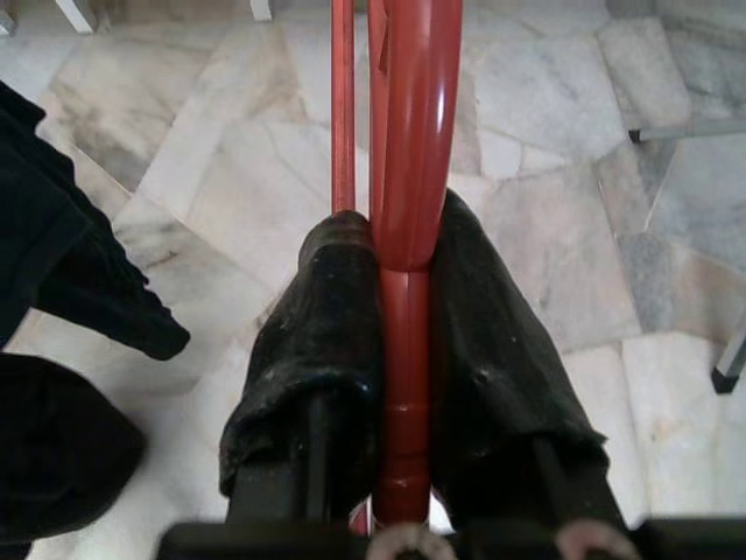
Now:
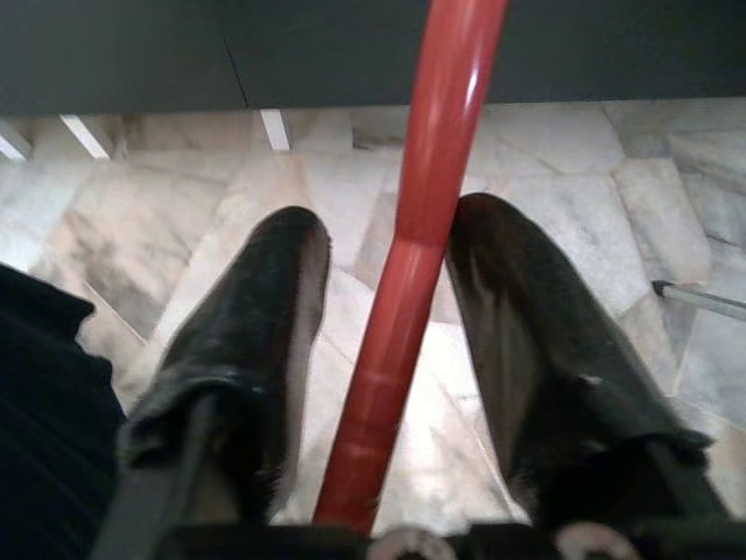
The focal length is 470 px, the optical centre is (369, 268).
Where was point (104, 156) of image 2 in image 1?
[88, 31]
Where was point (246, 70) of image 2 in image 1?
out of view
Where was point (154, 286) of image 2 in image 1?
[138, 146]
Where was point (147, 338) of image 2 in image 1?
[133, 192]
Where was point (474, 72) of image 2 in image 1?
moved
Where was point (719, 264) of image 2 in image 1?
[698, 113]
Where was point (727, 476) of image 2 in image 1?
[692, 300]
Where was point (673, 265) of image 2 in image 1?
[651, 115]
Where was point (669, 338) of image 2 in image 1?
[643, 181]
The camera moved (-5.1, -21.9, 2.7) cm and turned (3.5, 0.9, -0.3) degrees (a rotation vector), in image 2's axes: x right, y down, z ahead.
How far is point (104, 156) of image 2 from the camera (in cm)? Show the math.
In image 1: (88, 31)
Lens distortion: small
With the camera's turn undone = (88, 31) rotated by (-3.5, -0.9, 0.3) degrees = (87, 63)
Disparity in y = 63 - 156 = -93 px
Pixels from centre = 63 - 268 = -205 px
Depth = (focal length * move down - pixels from centre * move ahead) / disparity = (470 * (-21.9) - (-205) * 2.7) / (-93) = (-10293 - (-553.5)) / (-93) = -9739.5 / (-93) = 104.7 cm
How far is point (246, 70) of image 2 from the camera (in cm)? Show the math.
In image 1: out of view, so can't triangulate
Depth ~ 69.7 cm
